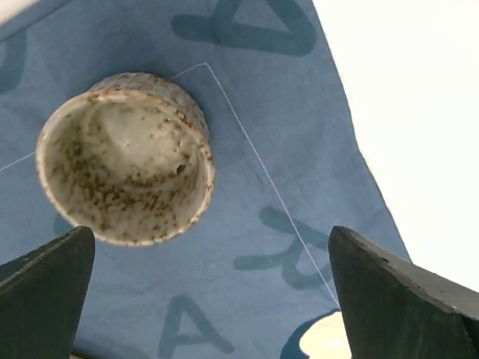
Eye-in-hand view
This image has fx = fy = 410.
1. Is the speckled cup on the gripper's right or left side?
left
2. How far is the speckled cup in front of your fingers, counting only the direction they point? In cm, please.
5.5 centimeters
